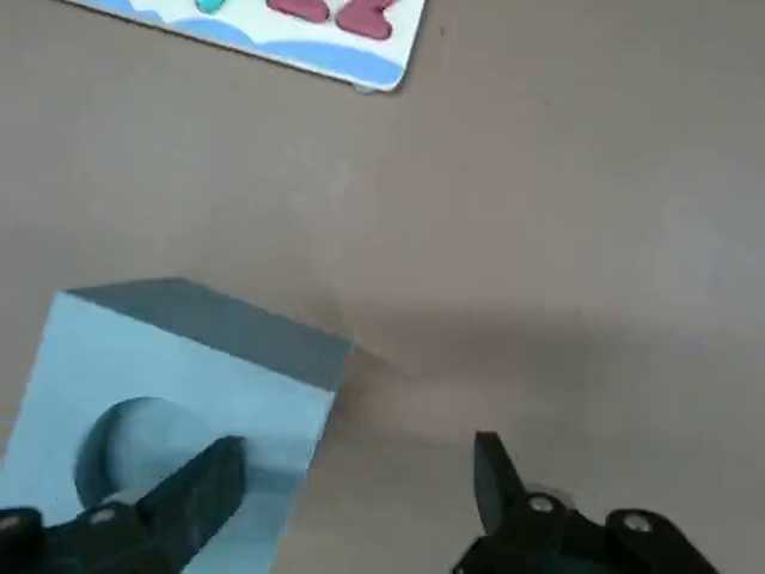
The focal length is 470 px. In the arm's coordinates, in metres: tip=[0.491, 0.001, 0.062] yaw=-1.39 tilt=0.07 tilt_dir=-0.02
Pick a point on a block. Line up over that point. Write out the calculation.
Block: at (155, 367)
Spot straight below the gripper: (367, 391)
Gap right in the image ≈ -0.061 m
Gap up in the image ≈ 0.028 m
Image right, in the arm's axes = (cos(yaw), sin(yaw)) = (cos(-1.39), sin(-1.39)) = (0.180, -0.984)
Image up, in the arm's axes = (-sin(yaw), cos(yaw)) = (0.984, 0.180)
Move = gap right × image right + gap up × image up = -0.061 × (0.180, -0.984) + 0.028 × (0.984, 0.180) = (0.017, 0.065) m
Goal = tip + move = (0.491, 0.001) + (0.017, 0.065) = (0.508, 0.066) m
Distance to move = √(0.017² + 0.065²) = 0.067 m
Lined up before moving (within 0.02 m)? 0.067 ≥ 0.02, so no
